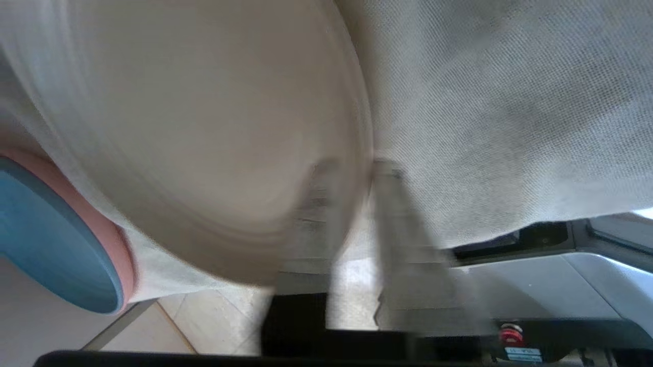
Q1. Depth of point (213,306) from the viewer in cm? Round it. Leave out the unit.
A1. 139

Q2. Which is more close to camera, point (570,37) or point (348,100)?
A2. point (570,37)

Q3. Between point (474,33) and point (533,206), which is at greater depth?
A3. point (533,206)

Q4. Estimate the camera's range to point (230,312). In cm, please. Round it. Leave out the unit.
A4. 135

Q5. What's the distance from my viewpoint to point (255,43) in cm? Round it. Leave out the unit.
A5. 13

